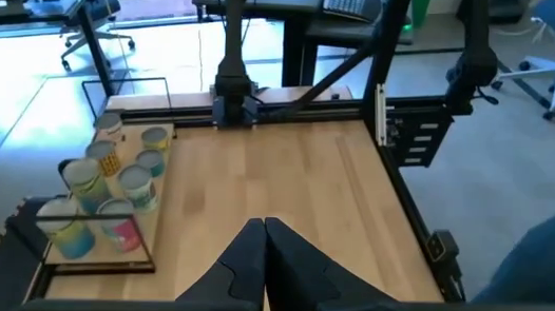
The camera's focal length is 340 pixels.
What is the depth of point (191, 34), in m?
3.271
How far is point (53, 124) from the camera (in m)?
2.399
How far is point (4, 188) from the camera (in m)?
1.997
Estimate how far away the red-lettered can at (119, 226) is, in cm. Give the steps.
Real span ≈ 9.9 cm
Opposite edges: (112, 199), (126, 251)
Span in pixels = √((126 - 112)² + (251 - 199)²) = 54 px
Depth = focal length · real span / span in pixels = 340 · 9.9 / 54 = 62.3 cm
